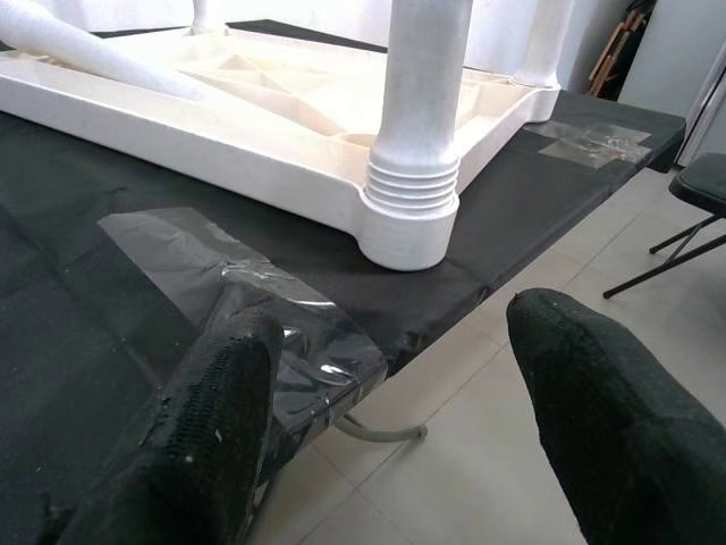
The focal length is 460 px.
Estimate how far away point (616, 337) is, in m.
0.073
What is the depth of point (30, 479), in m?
0.153
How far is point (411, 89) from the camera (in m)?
0.215
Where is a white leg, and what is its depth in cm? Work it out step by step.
Position in the image: (538, 70)
Edges: (529, 38), (563, 45)
Apparent span = √((563 - 529)² + (45 - 38)²) = 35 px
True span ≈ 3.6 cm
Depth = focal length × true span / apparent span = 460 × 3.6 / 35 = 47.3 cm
